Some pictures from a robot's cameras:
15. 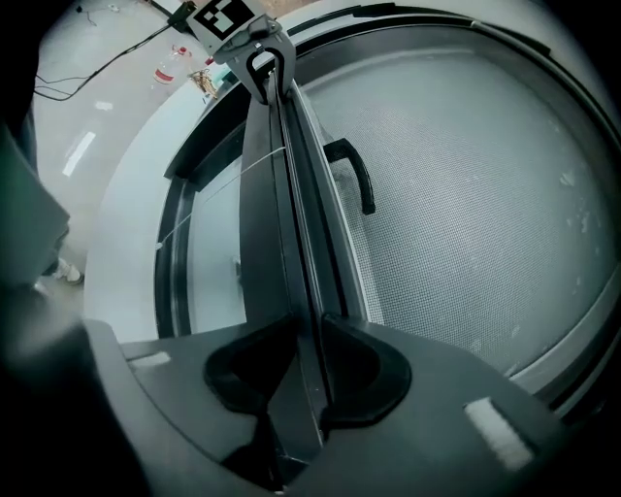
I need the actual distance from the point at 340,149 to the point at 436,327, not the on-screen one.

24.8 cm

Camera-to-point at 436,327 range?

12.7 cm

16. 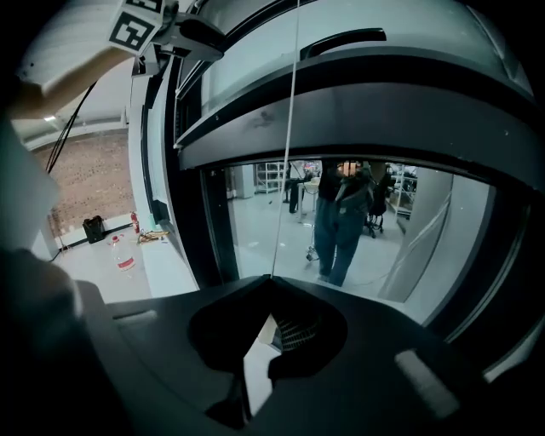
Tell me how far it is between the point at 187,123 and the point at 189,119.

1.5 cm

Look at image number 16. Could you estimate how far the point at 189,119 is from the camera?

38.3 cm

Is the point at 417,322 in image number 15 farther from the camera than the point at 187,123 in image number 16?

no

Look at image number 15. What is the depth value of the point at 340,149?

16.4 cm

